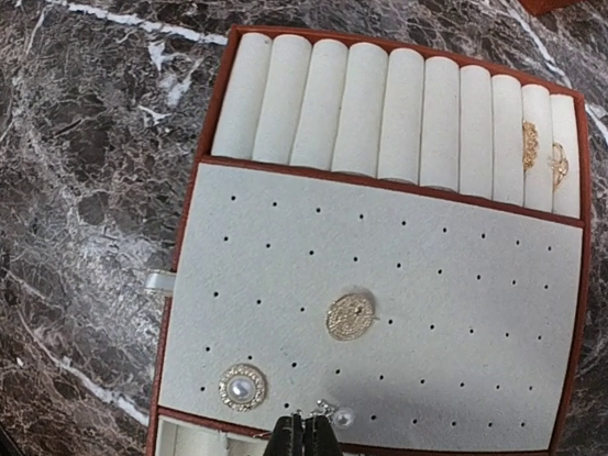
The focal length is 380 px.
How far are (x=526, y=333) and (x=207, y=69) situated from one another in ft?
0.567

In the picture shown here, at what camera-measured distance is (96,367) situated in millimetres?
141

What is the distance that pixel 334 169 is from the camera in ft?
0.424

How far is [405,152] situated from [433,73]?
0.038 metres

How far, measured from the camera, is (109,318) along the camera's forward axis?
144mm

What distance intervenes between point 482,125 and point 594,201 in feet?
0.251

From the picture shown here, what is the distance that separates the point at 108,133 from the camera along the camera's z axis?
15.9 centimetres

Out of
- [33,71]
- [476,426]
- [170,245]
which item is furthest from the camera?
[33,71]

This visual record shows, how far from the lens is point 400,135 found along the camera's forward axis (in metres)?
0.129

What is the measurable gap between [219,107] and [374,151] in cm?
6.1

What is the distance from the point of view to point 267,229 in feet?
0.407

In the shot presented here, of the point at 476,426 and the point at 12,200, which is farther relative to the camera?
the point at 12,200

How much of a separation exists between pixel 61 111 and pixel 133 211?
77mm

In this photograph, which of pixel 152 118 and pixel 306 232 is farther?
pixel 152 118

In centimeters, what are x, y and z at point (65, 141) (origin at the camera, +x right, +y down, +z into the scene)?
(-11.9, -4.4, 16.0)

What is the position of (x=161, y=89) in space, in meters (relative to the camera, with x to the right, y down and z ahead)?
(-0.067, -0.066, 0.161)

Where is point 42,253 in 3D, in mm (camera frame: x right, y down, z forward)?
(-125, 11, 151)

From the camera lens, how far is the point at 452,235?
121 millimetres

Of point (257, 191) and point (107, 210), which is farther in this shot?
point (107, 210)

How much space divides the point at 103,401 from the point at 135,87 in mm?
147

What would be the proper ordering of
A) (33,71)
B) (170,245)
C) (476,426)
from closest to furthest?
(476,426) → (170,245) → (33,71)

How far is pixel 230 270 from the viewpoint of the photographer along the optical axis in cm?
12.2

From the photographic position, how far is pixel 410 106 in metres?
0.132
